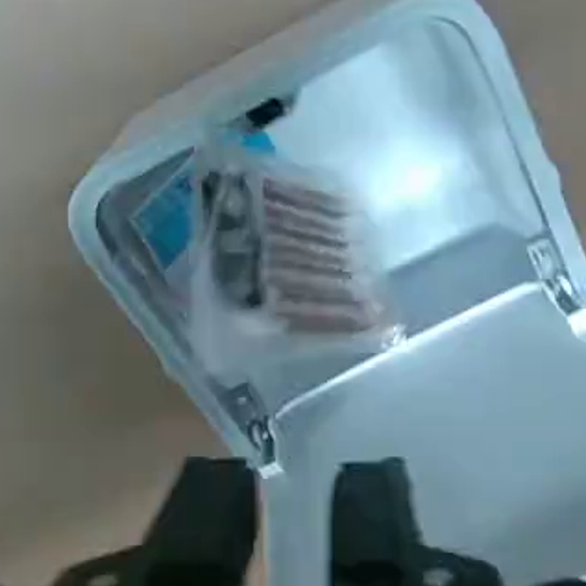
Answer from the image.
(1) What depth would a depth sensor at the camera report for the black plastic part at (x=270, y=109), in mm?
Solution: 225
